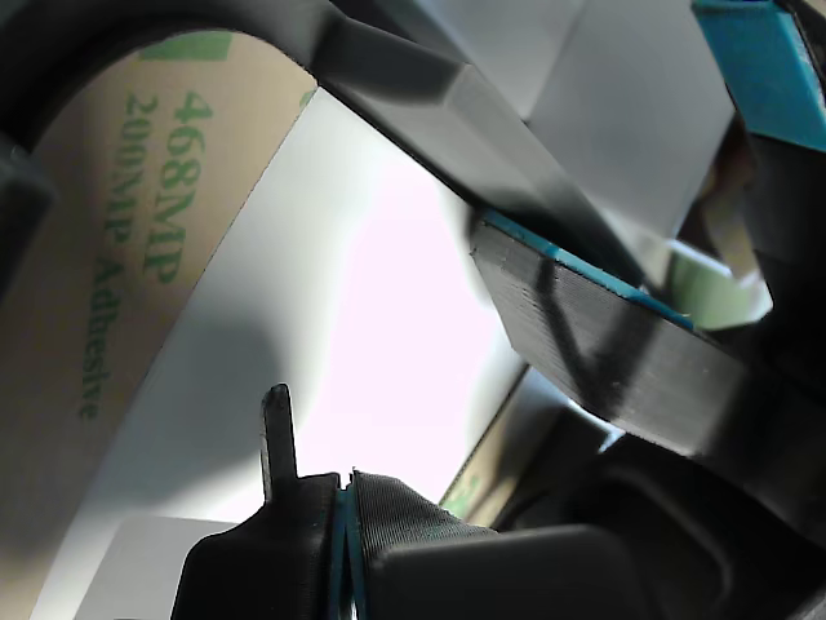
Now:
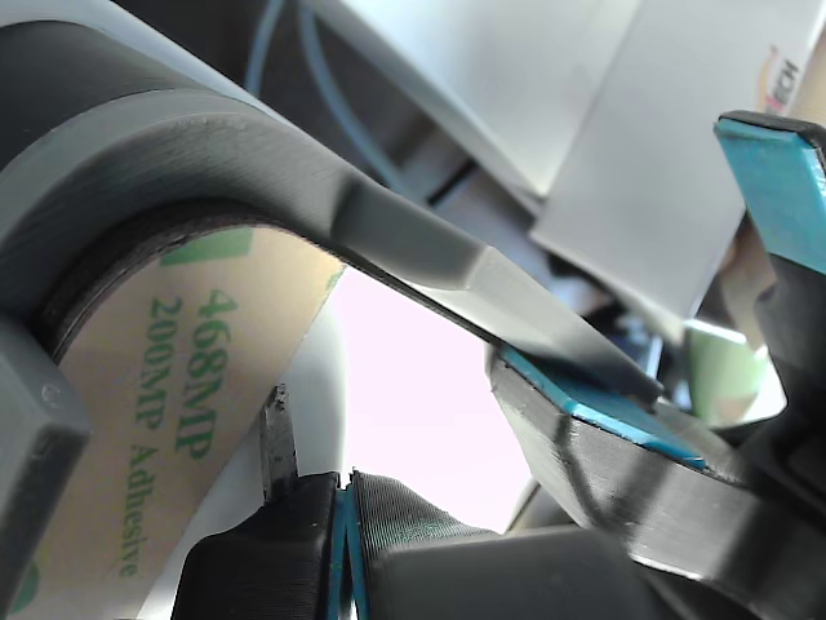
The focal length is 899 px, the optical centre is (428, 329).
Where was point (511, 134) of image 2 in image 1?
[489, 57]
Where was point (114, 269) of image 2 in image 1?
[92, 64]
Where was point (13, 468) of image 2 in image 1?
out of view
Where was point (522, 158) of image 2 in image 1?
[500, 81]
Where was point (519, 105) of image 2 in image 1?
[497, 27]
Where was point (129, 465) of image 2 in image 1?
[94, 282]
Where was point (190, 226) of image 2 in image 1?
[171, 26]
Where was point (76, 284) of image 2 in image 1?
[53, 82]
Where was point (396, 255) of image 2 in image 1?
[375, 80]
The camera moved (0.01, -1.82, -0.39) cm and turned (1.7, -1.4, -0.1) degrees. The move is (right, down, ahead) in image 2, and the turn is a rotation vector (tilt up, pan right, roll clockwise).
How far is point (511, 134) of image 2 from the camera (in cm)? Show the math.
In image 1: (489, 57)
Lens distortion: too large to triangulate
Estimated depth ≈ 30.1 cm
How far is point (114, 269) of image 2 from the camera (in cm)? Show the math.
In image 1: (92, 64)
Lens distortion: too large to triangulate
Estimated depth ≈ 8.5 cm
